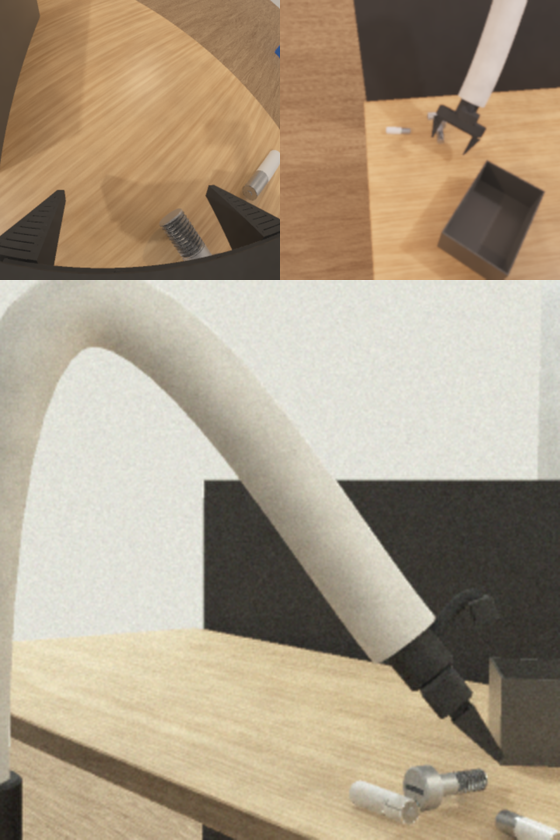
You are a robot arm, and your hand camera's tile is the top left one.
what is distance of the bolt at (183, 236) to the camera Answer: Around 12.0cm.
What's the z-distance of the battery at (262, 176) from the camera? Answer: I'd estimate 16.5cm.
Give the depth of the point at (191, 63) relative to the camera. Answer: The point at (191, 63) sits about 21.4cm away.
